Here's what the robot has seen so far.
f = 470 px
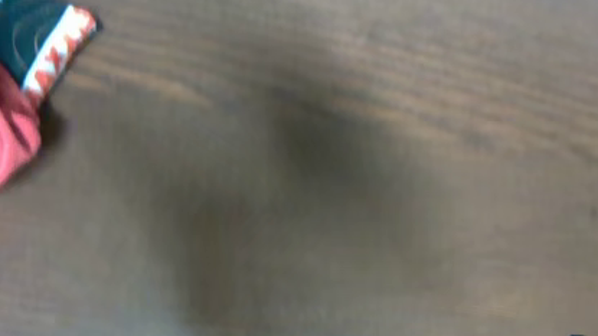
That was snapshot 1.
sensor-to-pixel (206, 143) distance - 28.4 cm
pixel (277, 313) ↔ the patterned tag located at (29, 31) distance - 20.6 cm
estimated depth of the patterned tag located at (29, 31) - 27.1 cm
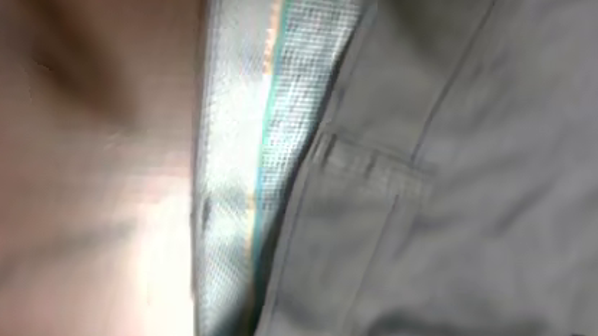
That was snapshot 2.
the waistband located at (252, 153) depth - 15.5 cm
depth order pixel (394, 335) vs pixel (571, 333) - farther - pixel (571, 333)
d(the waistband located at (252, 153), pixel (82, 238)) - 6.0 cm
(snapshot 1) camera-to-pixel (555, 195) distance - 29.9 cm
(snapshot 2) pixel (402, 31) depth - 15.2 cm
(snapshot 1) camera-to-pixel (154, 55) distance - 30.0 cm
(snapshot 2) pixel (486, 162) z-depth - 17.9 cm
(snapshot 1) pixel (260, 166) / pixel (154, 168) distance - 6.0 cm
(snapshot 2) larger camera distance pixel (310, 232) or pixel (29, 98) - pixel (310, 232)
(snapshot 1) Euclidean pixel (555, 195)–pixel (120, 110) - 28.0 cm
